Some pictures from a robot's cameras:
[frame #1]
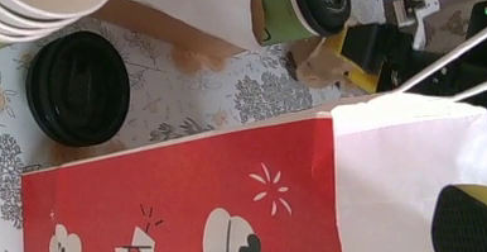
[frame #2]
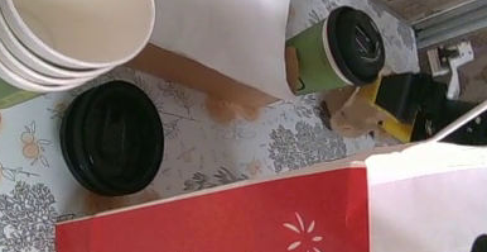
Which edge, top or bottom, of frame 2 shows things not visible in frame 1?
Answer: top
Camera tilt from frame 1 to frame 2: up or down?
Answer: up
